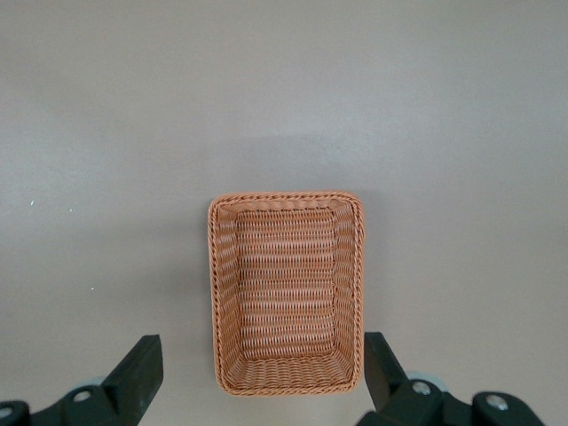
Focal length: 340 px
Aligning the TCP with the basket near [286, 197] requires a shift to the right.
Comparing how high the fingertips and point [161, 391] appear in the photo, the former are higher.
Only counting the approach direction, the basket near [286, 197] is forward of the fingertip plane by 14.8 inches.
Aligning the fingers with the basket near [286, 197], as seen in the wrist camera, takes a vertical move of 1.7 inches up.
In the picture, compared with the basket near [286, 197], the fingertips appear lower.
